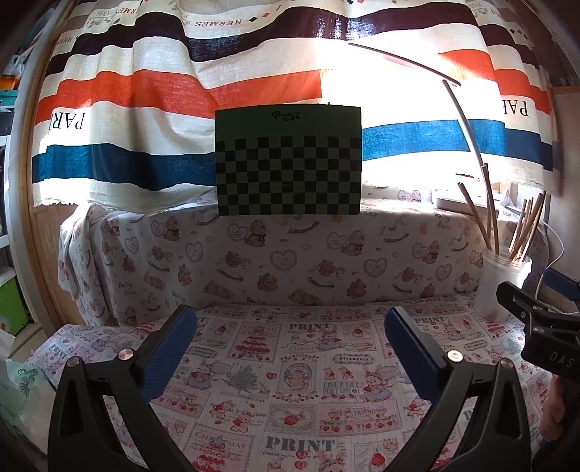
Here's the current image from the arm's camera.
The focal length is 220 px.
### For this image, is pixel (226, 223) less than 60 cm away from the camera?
Yes

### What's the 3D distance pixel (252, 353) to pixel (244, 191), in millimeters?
187 mm

